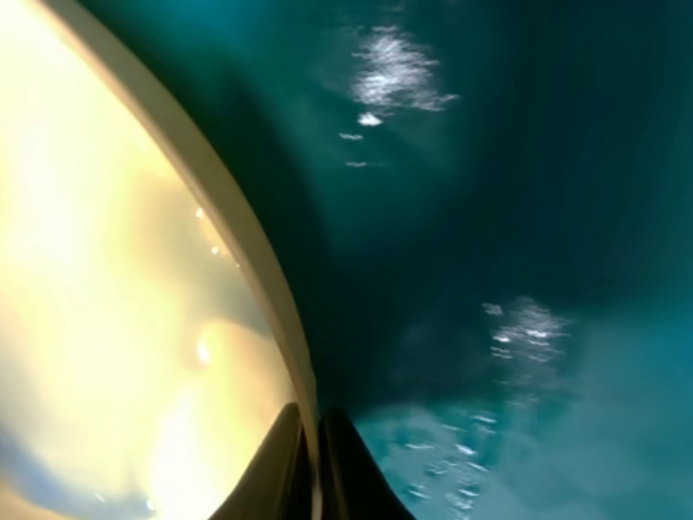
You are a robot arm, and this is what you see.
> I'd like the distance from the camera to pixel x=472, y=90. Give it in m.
around 0.066 m
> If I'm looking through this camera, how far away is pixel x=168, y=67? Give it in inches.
around 2.9 in
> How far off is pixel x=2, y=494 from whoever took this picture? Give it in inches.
around 5.7 in
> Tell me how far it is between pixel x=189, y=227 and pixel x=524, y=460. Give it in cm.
around 7.8 cm
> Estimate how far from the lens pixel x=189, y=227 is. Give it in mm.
around 84 mm
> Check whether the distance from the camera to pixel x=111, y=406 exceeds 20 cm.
nope
